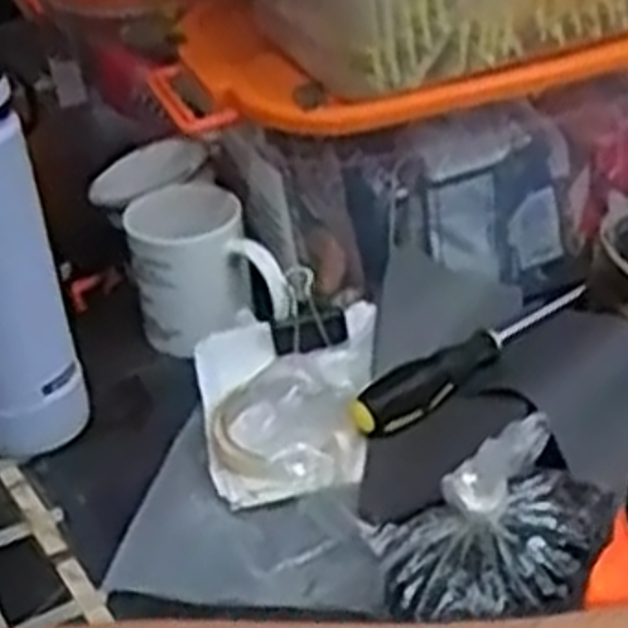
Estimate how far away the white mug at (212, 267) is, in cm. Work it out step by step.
Endpoints: (164, 186), (224, 330)
Real size ~ 10.7 cm
Size in the image = sqrt((224 - 164)**2 + (330 - 186)**2) = 156 px
Focal length ~ 1310 px
Distance = focal length * real size / size in the image = 1310 * 10.7 / 156 = 89.9 cm
